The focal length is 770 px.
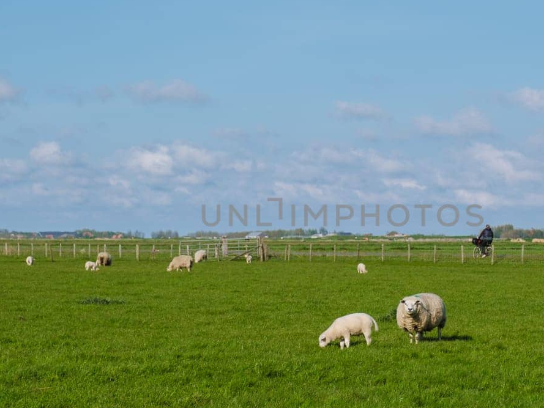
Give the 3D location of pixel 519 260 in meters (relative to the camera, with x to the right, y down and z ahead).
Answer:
(19.05, 4.40, 57.99)

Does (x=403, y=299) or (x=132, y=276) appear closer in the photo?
(x=403, y=299)

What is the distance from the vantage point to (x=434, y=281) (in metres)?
35.3

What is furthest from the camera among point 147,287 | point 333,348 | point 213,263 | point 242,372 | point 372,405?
point 213,263

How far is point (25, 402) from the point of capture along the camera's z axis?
11148 mm

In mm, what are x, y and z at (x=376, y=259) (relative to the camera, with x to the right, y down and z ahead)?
(8438, 4502, 61605)

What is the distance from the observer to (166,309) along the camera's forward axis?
23.4 meters

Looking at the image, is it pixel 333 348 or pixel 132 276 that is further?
pixel 132 276

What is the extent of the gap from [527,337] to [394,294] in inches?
454

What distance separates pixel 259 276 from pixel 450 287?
38.9ft

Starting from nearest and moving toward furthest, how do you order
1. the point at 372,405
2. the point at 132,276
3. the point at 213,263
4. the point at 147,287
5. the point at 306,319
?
the point at 372,405 → the point at 306,319 → the point at 147,287 → the point at 132,276 → the point at 213,263

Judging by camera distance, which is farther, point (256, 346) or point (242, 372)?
point (256, 346)

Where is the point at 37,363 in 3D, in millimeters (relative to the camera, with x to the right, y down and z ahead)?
(-4114, 2805, 13945)

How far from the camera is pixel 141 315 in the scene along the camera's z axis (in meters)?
21.9

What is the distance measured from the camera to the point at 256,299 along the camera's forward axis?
26.4 m

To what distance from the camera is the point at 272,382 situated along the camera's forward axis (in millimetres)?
12408

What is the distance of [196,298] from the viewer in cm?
2700

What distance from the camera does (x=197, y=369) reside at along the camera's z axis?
43.6 feet

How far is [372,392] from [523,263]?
4531 cm

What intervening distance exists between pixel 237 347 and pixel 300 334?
2430 mm

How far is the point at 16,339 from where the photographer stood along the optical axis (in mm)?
16939

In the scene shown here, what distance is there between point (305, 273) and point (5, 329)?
81.8 ft

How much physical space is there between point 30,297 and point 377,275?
63.6 feet
